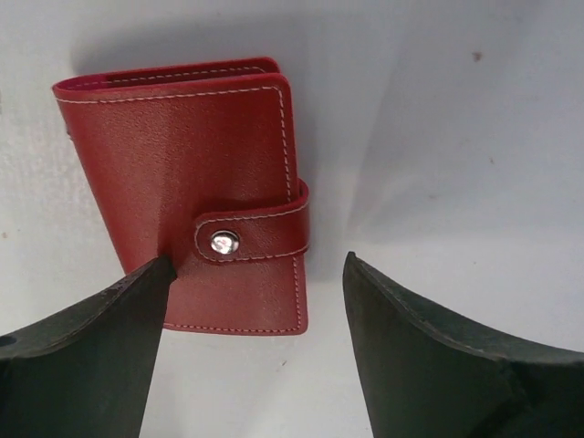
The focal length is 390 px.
Question: What depth does the camera see the point at (x=286, y=384) at?
Answer: 221 millimetres from the camera.

Question: So which is further, the point at (x=210, y=380) or the point at (x=254, y=35)?
Answer: The point at (x=210, y=380) sits farther back.

Question: How far is the point at (x=254, y=35) to the point at (x=170, y=149)?
Answer: About 43 millimetres apart.

Question: How far back from the lens is the point at (x=452, y=279)?
Answer: 171 millimetres.

Question: Could you check which is nearer to the camera, the point at (x=368, y=85) or the point at (x=48, y=258)?
Answer: The nearer one is the point at (x=368, y=85).

Question: distance camera the point at (x=170, y=149)
Answer: Roughly 119 millimetres from the viewpoint.

Question: Not the pixel distance, the real one: how far is the point at (x=48, y=258) from the point at (x=286, y=384)?
Answer: 141 millimetres

